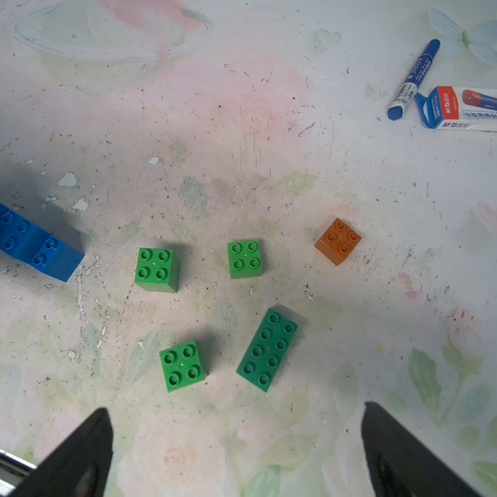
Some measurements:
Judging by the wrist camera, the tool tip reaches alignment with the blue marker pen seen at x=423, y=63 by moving up.
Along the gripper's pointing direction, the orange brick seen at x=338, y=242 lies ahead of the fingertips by 0.195m.
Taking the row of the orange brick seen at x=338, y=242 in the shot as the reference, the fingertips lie below it.
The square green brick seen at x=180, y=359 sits 0.150m from the gripper's fingertips.
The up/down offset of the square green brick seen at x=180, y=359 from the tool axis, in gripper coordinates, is 0.090m down.
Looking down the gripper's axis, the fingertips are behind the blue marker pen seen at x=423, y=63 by 0.343m.
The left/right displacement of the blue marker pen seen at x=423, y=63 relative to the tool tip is 0.233m to the right.
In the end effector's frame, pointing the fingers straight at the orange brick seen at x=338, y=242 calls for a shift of 0.106m to the right and 0.026m down.
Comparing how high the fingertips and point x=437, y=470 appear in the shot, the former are higher.
